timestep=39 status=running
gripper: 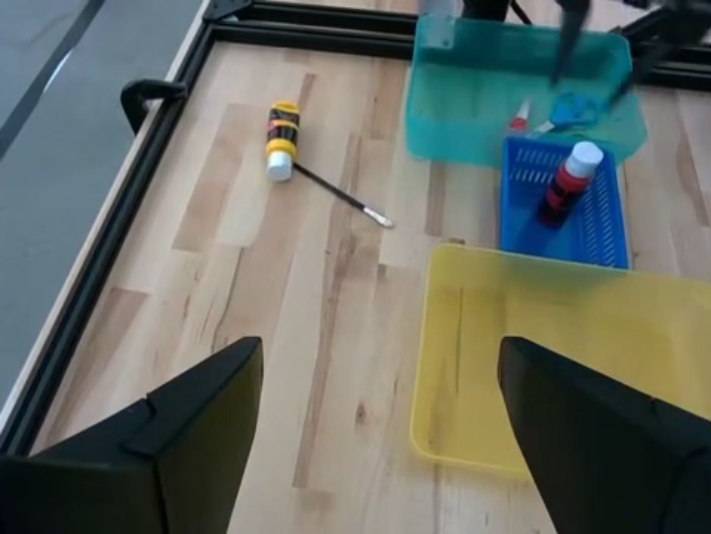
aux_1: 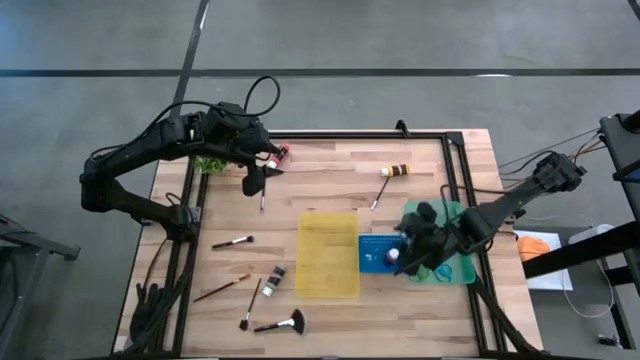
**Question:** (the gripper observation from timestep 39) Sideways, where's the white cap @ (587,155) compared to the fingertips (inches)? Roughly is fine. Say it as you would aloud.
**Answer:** Nine inches to the right

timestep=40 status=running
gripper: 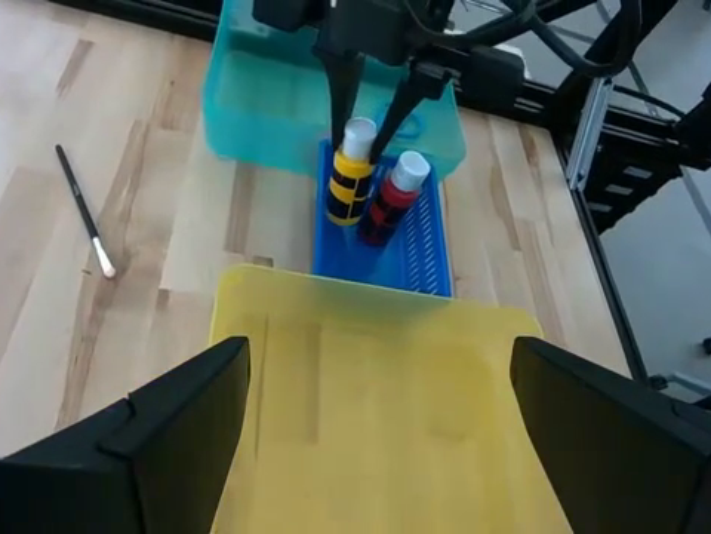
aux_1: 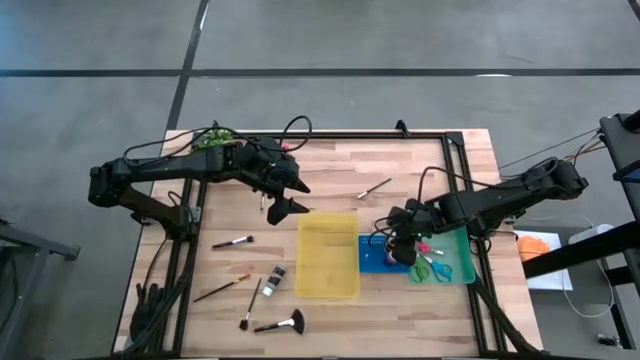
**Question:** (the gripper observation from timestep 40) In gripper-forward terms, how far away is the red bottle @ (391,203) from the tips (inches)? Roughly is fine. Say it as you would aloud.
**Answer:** Twelve inches

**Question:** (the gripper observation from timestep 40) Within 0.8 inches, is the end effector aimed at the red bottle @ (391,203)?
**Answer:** No

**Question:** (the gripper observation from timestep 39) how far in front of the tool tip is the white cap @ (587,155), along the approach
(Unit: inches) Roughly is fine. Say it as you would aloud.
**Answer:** Fourteen inches

